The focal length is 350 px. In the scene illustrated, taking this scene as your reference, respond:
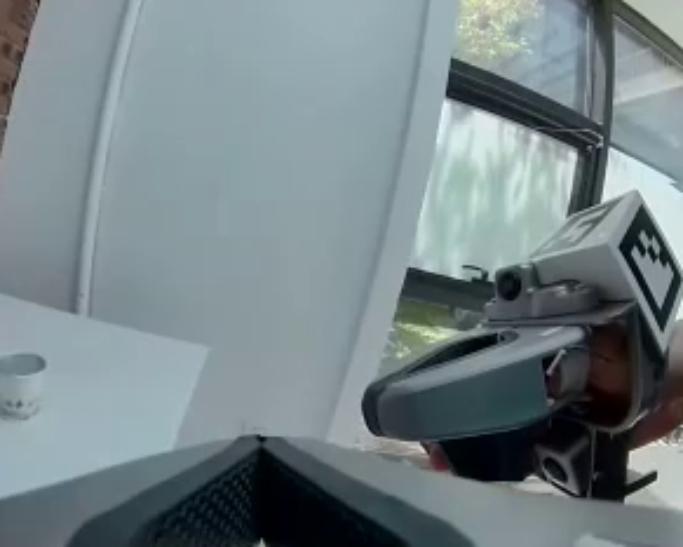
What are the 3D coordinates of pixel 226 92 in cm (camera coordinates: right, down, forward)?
(-32.0, -53.7, 93.3)

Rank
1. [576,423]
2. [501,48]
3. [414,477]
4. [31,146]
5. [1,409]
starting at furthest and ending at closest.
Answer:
[501,48], [31,146], [1,409], [576,423], [414,477]

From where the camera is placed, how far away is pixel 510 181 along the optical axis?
1.518 metres

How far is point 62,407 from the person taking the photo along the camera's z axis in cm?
41.4

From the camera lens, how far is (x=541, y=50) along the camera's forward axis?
58.34 inches

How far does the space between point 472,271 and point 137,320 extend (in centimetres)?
130.5

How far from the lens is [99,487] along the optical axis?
6.3 centimetres

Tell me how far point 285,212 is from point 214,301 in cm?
34.4

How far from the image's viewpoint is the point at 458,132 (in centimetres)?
144.0

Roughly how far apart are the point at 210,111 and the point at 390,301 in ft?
2.562

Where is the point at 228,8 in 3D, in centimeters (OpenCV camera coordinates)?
(-30.8, -81.9, 89.3)

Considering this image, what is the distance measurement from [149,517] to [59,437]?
481 mm

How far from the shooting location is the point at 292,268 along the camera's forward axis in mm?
1044

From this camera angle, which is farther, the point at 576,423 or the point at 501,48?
the point at 501,48

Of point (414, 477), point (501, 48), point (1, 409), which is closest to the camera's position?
point (414, 477)

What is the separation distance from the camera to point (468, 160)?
1.465m

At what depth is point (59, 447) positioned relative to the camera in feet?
1.118

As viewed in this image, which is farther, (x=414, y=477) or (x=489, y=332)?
(x=489, y=332)

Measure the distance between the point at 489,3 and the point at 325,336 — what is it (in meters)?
1.645

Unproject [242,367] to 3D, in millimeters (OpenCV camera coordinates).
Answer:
(-303, 299, 1063)

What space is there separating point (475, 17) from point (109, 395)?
1.907m

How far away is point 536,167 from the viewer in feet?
5.036

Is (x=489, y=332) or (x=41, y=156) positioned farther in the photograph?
(x=41, y=156)
